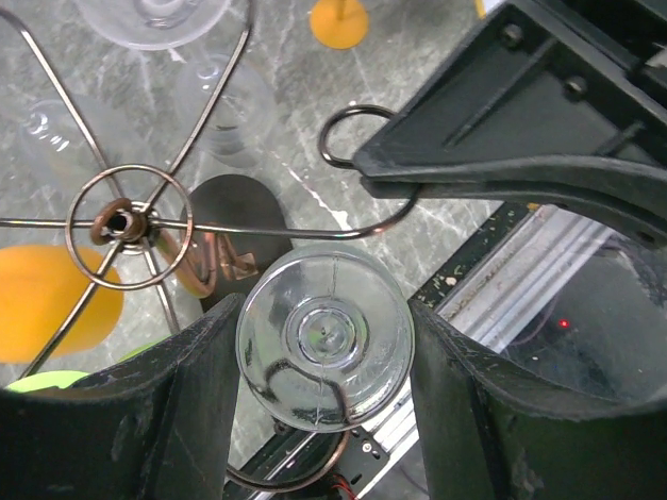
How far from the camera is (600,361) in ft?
1.718

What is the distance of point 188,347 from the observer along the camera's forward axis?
0.322ft

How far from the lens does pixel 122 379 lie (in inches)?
3.11

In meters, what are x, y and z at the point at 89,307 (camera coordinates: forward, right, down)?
(0.278, -0.165, 0.039)

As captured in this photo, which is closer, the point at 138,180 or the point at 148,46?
the point at 148,46

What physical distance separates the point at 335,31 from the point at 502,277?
1.232 ft

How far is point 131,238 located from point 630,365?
0.603 m

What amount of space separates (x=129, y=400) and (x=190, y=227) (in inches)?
4.98

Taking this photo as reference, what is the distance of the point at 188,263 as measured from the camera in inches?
9.25

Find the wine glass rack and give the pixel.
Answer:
[132,221]

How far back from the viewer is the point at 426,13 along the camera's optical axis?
1.777 feet

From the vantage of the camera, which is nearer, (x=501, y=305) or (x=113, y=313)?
(x=113, y=313)

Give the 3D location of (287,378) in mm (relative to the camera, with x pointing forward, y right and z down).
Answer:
(128, -14, 39)

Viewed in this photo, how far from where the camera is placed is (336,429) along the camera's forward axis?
0.127m

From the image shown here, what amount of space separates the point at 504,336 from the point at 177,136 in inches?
18.54

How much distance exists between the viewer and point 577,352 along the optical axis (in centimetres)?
52.2

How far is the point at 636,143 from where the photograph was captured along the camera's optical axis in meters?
0.133

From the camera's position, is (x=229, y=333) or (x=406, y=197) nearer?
(x=229, y=333)
